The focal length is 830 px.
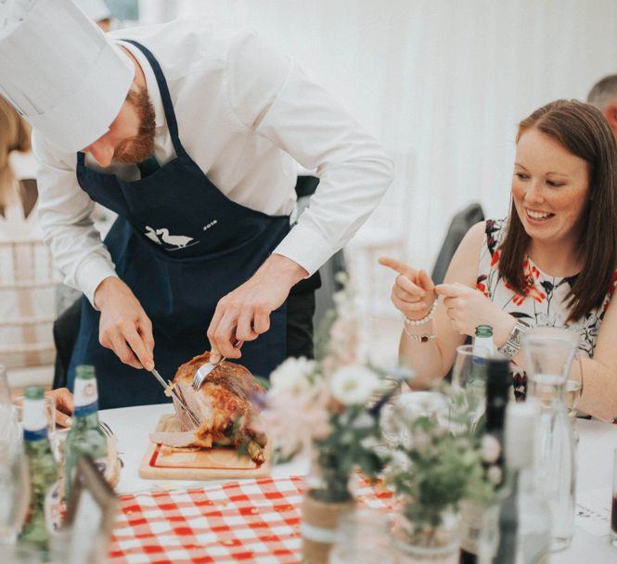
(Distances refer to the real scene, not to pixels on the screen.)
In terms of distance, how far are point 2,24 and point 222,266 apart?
74 centimetres

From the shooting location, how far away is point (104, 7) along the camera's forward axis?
4.13 m

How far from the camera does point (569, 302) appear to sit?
79.9 inches

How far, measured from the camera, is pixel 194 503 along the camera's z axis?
1297 mm

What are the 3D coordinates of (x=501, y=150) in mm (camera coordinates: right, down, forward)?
(1373, -934, 5877)

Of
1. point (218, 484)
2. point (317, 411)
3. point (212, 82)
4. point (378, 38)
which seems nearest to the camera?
point (317, 411)

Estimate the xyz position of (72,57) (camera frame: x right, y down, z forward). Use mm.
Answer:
(-485, -463, 1706)

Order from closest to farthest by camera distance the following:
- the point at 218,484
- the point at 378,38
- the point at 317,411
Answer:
the point at 317,411
the point at 218,484
the point at 378,38

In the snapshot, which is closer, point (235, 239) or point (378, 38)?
point (235, 239)

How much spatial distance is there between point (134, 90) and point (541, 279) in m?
1.09

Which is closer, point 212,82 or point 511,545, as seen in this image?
point 511,545

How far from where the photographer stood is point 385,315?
20.0 feet

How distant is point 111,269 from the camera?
2054 millimetres

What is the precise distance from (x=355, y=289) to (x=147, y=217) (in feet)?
3.97

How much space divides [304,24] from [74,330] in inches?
158

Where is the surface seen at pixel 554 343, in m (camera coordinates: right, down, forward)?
(0.32, 0.08, 1.09)

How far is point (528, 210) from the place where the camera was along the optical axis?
198cm

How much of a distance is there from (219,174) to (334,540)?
1231mm

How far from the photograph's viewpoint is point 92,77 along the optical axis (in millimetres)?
1693

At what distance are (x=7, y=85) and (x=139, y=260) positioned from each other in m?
0.55

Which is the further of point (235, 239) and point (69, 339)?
point (69, 339)

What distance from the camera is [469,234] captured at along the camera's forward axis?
2.21 metres

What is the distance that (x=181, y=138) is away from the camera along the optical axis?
1.94 meters
